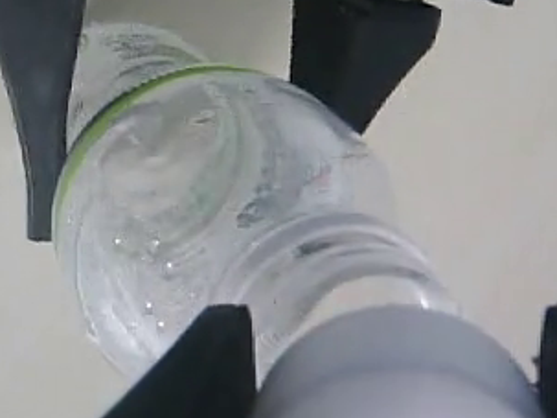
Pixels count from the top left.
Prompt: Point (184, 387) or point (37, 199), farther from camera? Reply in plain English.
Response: I think point (37, 199).

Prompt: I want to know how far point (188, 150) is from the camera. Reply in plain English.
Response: Point (188, 150) sits about 0.183 m away.

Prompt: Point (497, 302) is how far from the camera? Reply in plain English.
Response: Its depth is about 0.451 m.

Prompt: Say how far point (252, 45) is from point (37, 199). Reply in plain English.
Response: Around 0.170 m, point to point.

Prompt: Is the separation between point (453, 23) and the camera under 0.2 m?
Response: No

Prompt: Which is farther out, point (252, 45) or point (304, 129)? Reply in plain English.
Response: Point (252, 45) is the farther one.

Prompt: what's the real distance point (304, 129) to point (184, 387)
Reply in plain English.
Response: Straight line: 0.094 m.

